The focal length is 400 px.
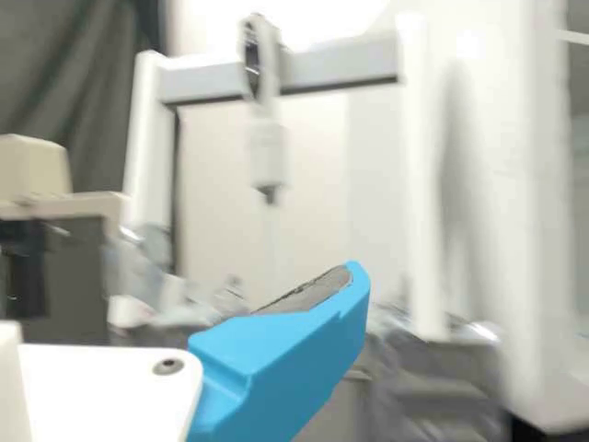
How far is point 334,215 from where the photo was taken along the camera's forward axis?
3.792 ft

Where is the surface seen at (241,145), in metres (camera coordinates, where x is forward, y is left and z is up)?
(1.235, 0.175, 0.231)

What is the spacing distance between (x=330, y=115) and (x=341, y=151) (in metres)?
0.110

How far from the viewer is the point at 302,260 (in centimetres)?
118.5

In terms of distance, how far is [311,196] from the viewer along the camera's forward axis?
1.179m

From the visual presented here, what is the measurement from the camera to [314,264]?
1.172 metres

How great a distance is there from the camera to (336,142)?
3.782ft

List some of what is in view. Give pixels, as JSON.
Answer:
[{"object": "microscope", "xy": [32, 169]}]

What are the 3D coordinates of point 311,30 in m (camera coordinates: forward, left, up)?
(1.164, -0.038, 0.548)

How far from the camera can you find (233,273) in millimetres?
1232

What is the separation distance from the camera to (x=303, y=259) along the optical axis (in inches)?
46.62

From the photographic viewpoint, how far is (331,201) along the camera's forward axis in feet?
3.800
